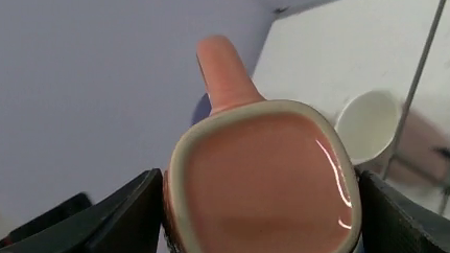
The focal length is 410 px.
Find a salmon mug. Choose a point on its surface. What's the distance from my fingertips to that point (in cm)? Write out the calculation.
Where the fingertips would meet: at (259, 172), depth ≈ 14.9 cm
Salmon mug: at (262, 207), depth ≈ 12.4 cm
Ahead = object depth - fingertip depth = 12.4 - 14.9 = -2.5 cm
Right of the fingertips ≈ 0.1 cm
Down from the fingertips ≈ 0.8 cm
Total distance = sqrt(ahead^2 + right^2 + down^2) = sqrt((-2.5)^2 + 0.1^2 + 0.8^2) = 2.6 cm
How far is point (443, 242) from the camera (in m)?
0.08
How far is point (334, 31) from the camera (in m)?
0.72
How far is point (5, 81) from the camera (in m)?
0.68
